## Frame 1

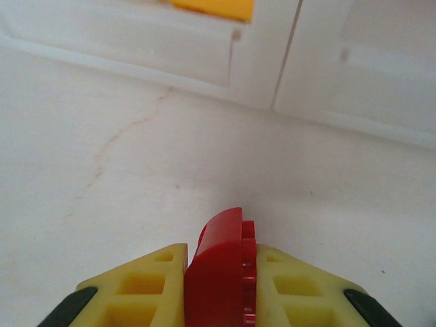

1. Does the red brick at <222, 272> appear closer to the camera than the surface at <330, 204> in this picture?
Yep
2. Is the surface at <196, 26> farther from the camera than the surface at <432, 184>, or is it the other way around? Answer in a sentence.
Out of the surface at <196, 26> and the surface at <432, 184>, the one further from the camera is the surface at <432, 184>.
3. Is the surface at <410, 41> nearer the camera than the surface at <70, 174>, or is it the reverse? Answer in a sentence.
Of the surface at <410, 41> and the surface at <70, 174>, the one in front from the camera's view is the surface at <410, 41>.
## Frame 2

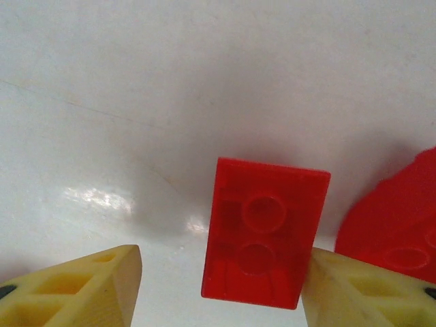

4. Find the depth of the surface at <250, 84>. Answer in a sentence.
Measured from the camera, the surface at <250, 84> is 90mm away.
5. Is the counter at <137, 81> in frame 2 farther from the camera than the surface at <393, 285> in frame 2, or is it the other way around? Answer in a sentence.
For the counter at <137, 81> in frame 2 versus the surface at <393, 285> in frame 2, the deeper object is the counter at <137, 81> in frame 2.
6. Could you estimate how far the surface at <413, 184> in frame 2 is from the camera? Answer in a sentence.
The estimated depth of the surface at <413, 184> in frame 2 from the camera is 79mm.
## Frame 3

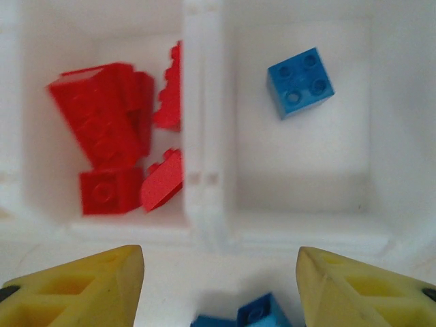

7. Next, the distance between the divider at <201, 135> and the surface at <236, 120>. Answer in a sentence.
Measured point to point, the divider at <201, 135> and the surface at <236, 120> are 74mm apart.
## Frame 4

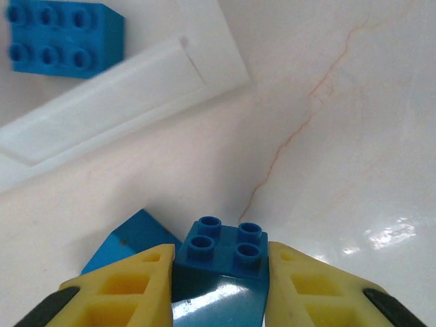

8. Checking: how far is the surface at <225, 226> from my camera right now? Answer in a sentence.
From the viewpoint of this photo, the surface at <225, 226> is 101mm away.
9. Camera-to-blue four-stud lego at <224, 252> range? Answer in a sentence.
Along the camera's viewing axis, the blue four-stud lego at <224, 252> is 87mm out.
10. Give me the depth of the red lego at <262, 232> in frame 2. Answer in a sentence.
The camera sees the red lego at <262, 232> in frame 2 at a depth of 79mm.
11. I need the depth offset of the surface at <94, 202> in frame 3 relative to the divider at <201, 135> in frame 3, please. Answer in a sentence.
The surface at <94, 202> in frame 3 is farther from the camera than the divider at <201, 135> in frame 3 by 51mm.
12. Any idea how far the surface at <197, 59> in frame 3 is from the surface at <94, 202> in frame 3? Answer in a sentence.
The actual distance between the surface at <197, 59> in frame 3 and the surface at <94, 202> in frame 3 is close to 123mm.
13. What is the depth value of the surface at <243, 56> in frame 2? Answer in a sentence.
The surface at <243, 56> in frame 2 is at a depth of 88mm.
